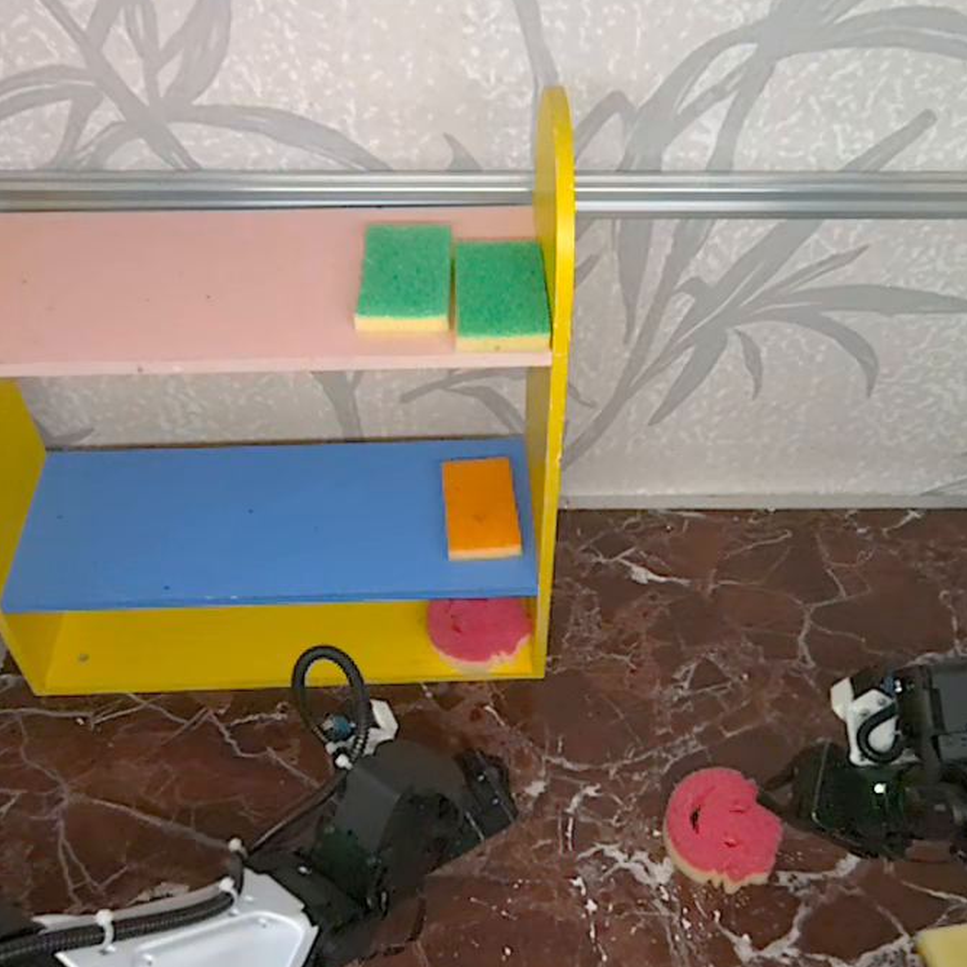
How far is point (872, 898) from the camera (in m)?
0.938
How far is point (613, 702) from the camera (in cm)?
106.7
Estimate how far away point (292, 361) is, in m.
0.769
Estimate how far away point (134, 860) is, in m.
0.958
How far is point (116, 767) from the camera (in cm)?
101.9
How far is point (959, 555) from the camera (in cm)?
120.0
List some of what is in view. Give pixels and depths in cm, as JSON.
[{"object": "green top sponge", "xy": [403, 286], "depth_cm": 79.0}, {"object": "yellow sponge green back centre", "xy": [502, 290], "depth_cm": 78.7}, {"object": "orange sponge", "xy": [480, 493], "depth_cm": 103.1}, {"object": "yellow shelf pink blue boards", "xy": [106, 570], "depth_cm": 98.0}]
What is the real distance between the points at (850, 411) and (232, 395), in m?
0.686
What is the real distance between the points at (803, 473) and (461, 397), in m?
0.417
